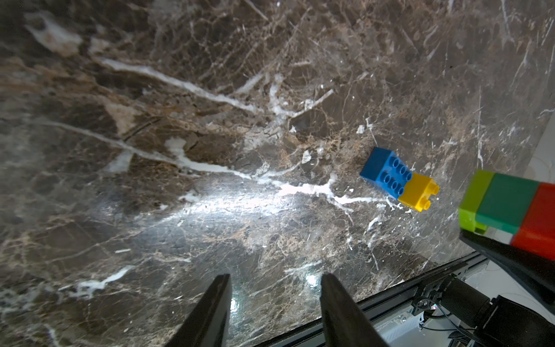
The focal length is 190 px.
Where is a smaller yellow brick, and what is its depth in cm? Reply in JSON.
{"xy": [418, 192], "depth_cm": 19.8}
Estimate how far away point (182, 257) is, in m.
0.139
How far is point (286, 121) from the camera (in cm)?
14.6
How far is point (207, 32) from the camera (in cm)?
10.8
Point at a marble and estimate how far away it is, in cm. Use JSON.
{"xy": [210, 120], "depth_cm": 12.1}
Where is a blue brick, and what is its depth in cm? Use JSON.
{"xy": [384, 169], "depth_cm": 18.8}
